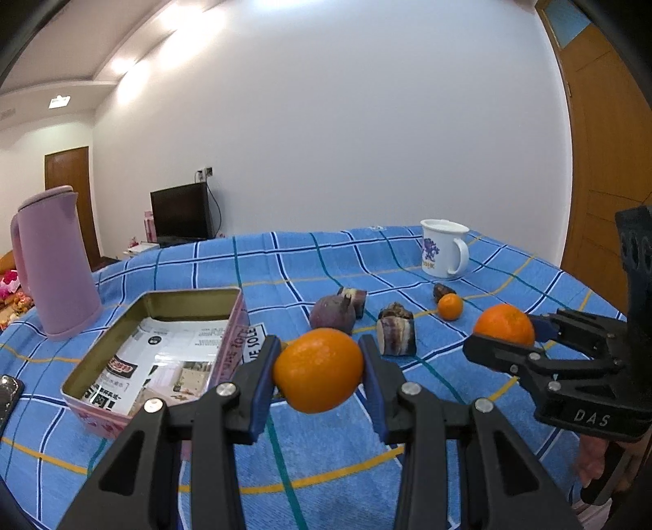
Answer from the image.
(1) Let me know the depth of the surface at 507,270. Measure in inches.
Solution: Roughly 15.2 inches
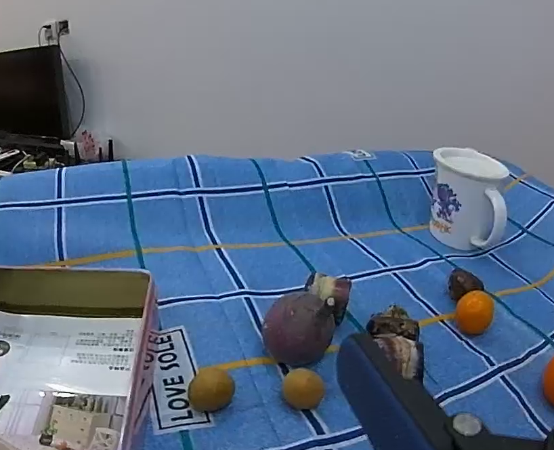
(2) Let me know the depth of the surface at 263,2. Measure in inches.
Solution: Roughly 51.0 inches
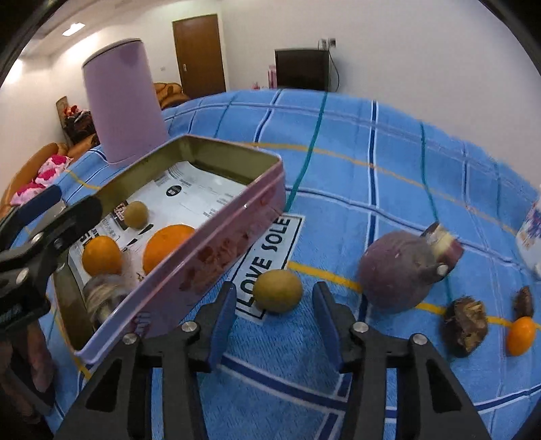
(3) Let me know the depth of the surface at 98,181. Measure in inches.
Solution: Roughly 10.1 inches
